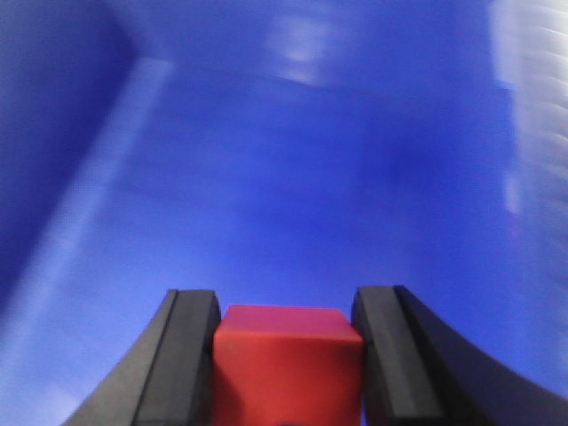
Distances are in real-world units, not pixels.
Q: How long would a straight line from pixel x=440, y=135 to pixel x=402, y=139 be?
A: 3.3 cm.
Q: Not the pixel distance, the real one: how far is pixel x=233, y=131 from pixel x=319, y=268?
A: 15.9 cm.
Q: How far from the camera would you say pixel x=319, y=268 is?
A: 34.6 cm.
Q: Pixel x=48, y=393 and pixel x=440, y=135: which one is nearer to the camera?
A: Pixel x=48, y=393.
